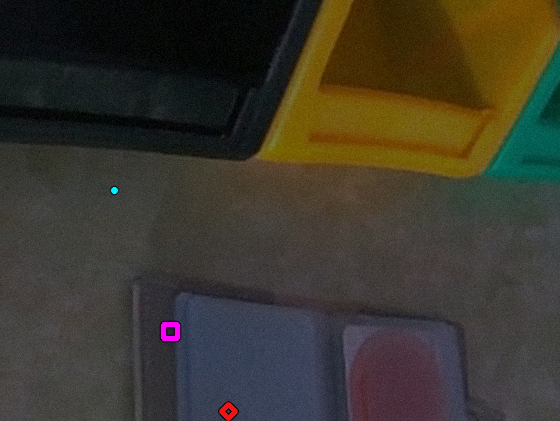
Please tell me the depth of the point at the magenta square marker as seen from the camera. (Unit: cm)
about 27.1 cm

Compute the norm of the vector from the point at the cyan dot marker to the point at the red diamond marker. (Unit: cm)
about 8.2 cm

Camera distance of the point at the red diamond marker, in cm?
about 27.0 cm

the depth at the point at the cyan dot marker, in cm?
about 27.9 cm

